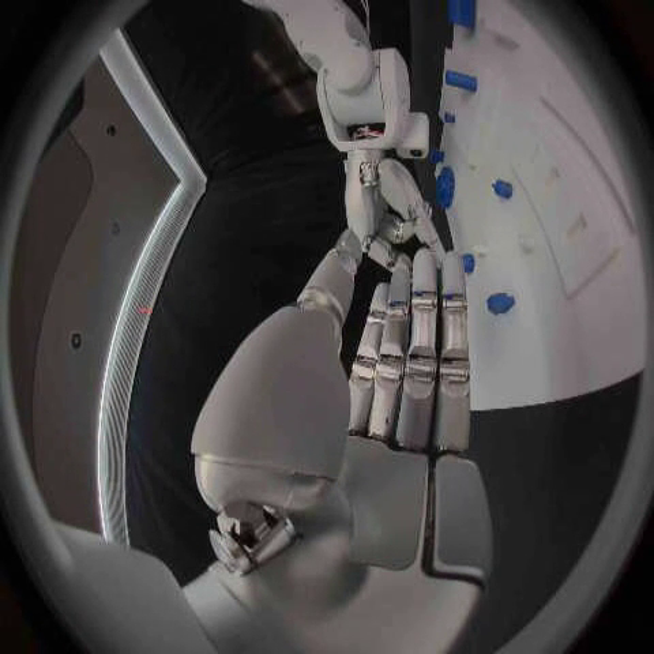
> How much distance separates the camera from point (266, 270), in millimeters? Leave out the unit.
831
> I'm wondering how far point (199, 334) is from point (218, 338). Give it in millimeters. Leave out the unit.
129
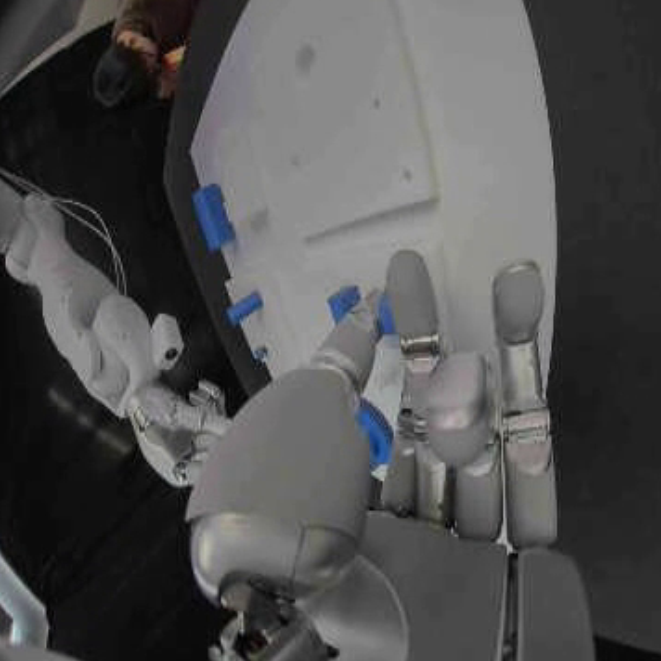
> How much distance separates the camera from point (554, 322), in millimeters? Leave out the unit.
97
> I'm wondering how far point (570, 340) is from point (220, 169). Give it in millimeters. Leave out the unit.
324
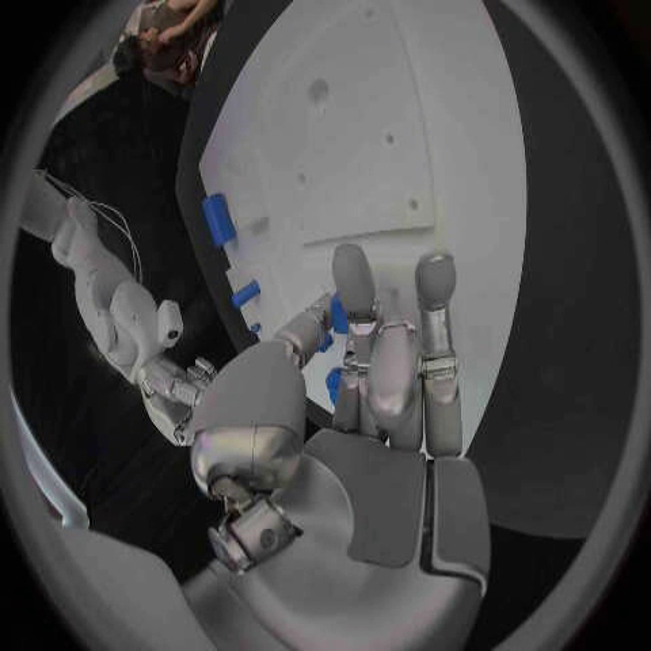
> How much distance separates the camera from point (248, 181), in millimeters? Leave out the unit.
158
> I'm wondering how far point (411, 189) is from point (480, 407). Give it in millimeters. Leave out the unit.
152
